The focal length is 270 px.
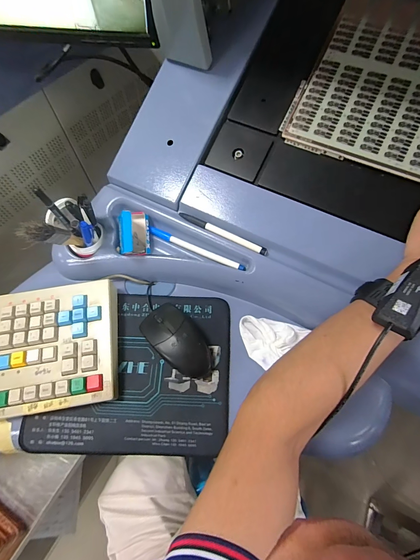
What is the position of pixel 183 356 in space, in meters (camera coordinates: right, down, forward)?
(-0.034, 0.098, 0.343)

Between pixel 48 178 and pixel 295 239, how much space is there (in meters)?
0.780

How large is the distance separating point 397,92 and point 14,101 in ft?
2.455

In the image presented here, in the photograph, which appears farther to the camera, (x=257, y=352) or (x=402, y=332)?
(x=257, y=352)

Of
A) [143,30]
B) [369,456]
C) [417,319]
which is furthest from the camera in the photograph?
[369,456]

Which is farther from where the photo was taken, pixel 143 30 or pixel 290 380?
pixel 143 30

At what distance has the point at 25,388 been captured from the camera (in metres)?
0.324

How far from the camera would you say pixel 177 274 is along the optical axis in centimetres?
40.5

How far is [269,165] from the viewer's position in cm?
36.8

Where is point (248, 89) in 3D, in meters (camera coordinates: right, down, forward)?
(0.055, -0.271, 0.382)

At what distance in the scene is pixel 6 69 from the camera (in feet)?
1.781

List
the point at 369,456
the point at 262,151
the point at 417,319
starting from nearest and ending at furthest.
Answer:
1. the point at 417,319
2. the point at 262,151
3. the point at 369,456

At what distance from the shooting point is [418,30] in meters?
0.343

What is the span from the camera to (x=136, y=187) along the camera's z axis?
396 millimetres

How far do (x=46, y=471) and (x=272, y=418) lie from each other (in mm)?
386

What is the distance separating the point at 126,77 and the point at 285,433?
3.309 feet

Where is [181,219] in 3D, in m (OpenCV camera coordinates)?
(-0.041, -0.086, 0.384)

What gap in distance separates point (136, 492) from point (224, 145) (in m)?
0.592

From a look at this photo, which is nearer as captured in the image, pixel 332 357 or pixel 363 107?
pixel 332 357

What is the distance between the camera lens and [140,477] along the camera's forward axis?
48.3 centimetres

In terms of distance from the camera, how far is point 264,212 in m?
0.364

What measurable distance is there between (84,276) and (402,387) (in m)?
0.467

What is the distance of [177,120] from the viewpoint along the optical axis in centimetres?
39.3
